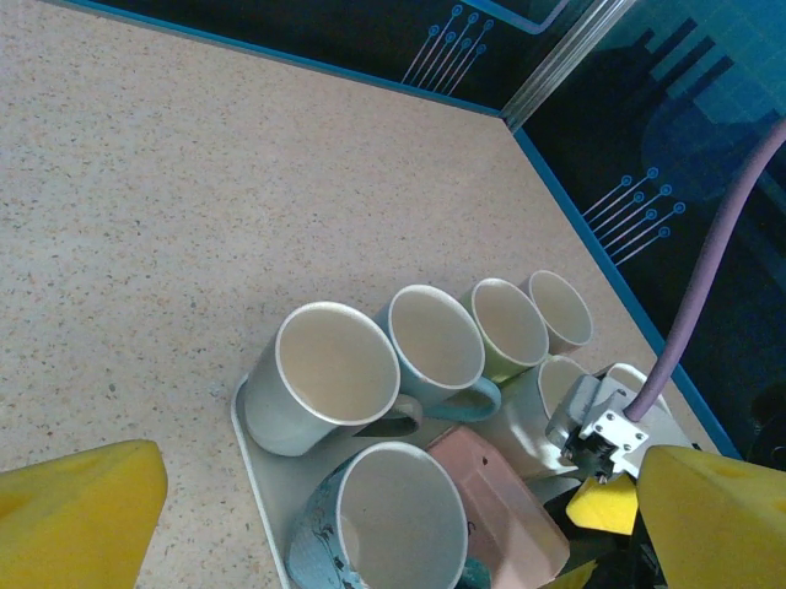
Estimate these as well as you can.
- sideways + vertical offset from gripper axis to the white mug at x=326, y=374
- Left: 4.9 centimeters, down: 11.9 centimeters.
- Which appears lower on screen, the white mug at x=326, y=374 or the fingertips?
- The fingertips.
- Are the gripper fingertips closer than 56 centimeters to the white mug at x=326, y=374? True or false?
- True.
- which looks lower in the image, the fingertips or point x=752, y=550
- Point x=752, y=550.
